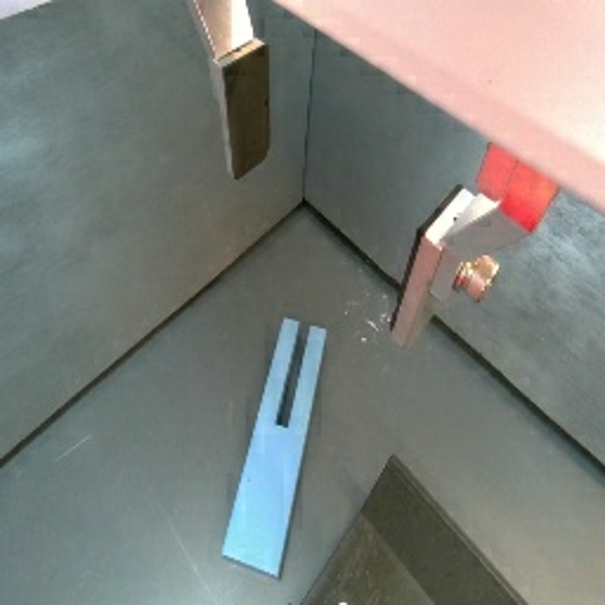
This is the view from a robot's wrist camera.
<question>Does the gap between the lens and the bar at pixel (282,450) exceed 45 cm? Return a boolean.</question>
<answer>False</answer>
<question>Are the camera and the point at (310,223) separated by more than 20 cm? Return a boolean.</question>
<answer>True</answer>
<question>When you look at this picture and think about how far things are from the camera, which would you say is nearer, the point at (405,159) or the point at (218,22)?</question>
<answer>point at (218,22)</answer>
